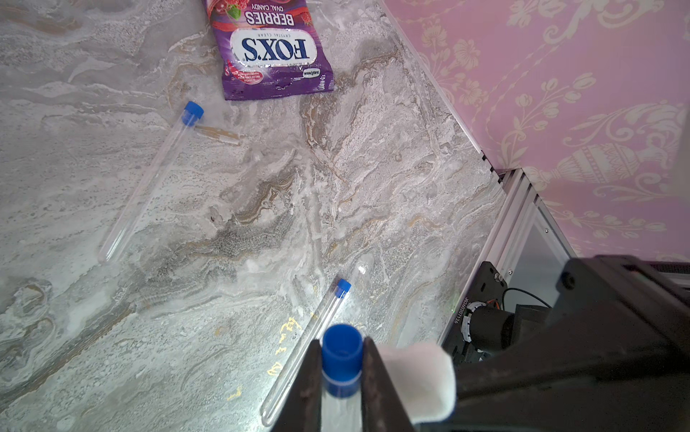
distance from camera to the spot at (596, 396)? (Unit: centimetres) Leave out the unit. 7.0
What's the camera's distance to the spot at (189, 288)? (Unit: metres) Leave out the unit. 0.240
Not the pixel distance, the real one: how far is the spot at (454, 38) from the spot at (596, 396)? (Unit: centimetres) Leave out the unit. 49.9
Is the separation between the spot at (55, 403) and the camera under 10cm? Nope
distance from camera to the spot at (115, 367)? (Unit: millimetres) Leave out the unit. 211
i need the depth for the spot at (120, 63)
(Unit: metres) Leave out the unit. 0.232
